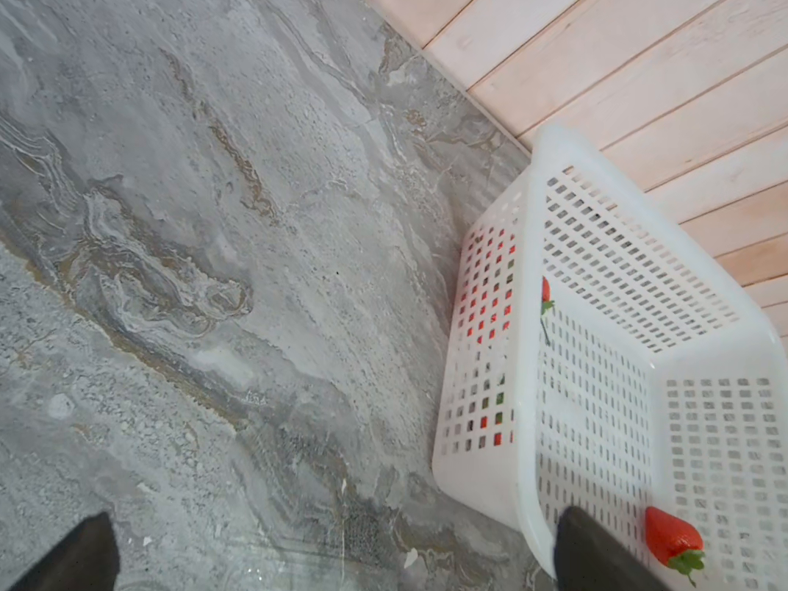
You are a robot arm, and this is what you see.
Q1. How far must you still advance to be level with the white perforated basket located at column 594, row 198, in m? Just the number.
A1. 0.282

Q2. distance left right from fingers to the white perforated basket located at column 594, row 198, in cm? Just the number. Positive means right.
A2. 19.4

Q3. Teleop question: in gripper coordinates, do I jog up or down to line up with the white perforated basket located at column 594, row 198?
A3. down

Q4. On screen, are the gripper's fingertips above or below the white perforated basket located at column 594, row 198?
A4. below

